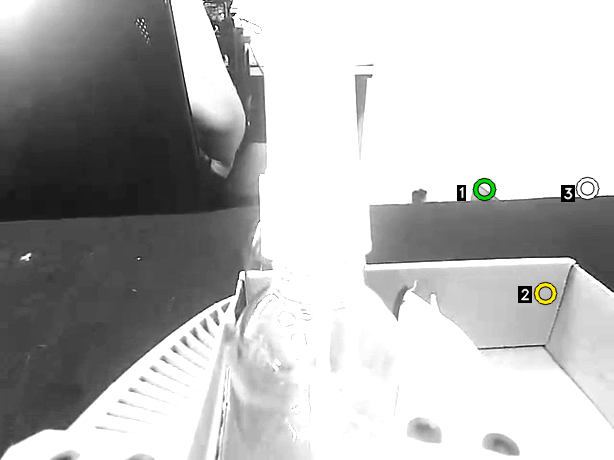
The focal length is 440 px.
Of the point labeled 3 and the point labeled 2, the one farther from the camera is the point labeled 3.
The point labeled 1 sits 1211 mm from the camera.
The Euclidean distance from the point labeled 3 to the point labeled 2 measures 795 mm.
